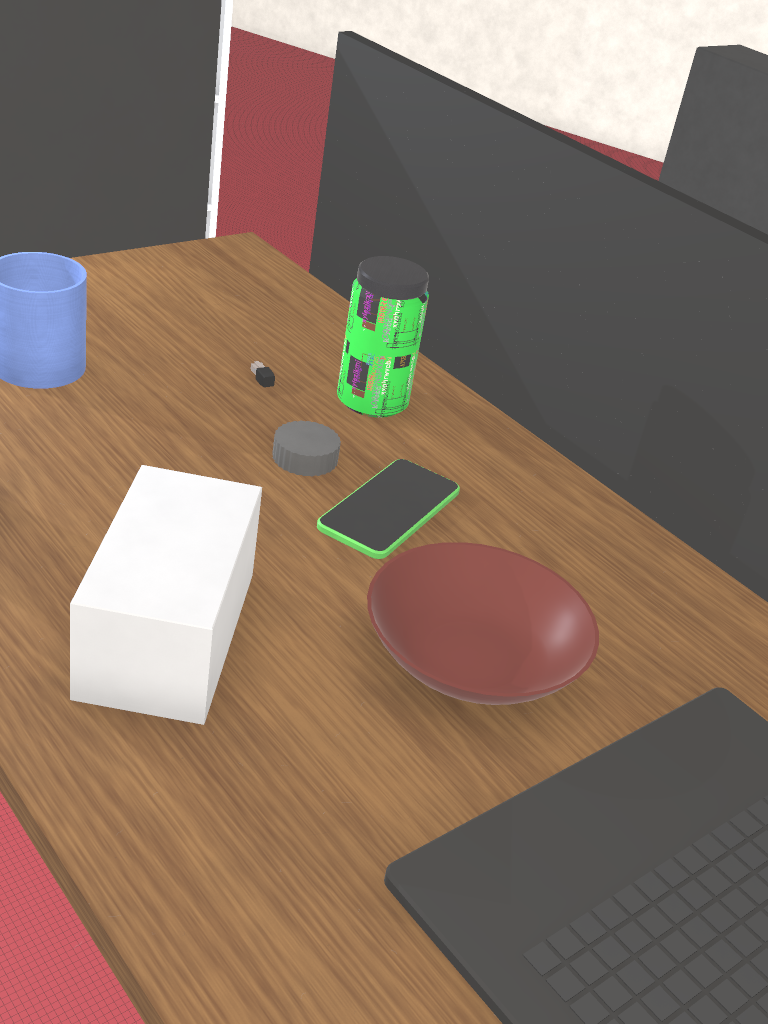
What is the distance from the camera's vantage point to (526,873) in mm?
729

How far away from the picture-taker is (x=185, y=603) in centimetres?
77.3

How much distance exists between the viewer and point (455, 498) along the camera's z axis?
3.532 feet

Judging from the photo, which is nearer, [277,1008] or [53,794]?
[277,1008]

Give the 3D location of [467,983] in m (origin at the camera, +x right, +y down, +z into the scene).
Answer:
(0.047, 0.265, 0.675)

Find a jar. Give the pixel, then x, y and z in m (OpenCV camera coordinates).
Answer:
(383,336), at (0.000, -0.163, 1.116)

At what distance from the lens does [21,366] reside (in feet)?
3.636

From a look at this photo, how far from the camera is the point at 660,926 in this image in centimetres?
71.1

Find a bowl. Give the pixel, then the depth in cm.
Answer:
[482, 622], 93.2 cm

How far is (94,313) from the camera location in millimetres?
1261

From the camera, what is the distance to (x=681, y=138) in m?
3.792

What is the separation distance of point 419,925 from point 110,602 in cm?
27.5

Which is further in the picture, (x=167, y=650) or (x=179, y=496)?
(x=179, y=496)

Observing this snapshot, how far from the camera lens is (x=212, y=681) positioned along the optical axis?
0.807 m

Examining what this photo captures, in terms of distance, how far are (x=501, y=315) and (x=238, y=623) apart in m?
0.588

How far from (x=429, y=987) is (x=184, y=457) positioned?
1.785ft

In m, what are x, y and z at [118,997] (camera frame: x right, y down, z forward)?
(-0.301, 0.551, 1.361)

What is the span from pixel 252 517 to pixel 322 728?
0.160 metres
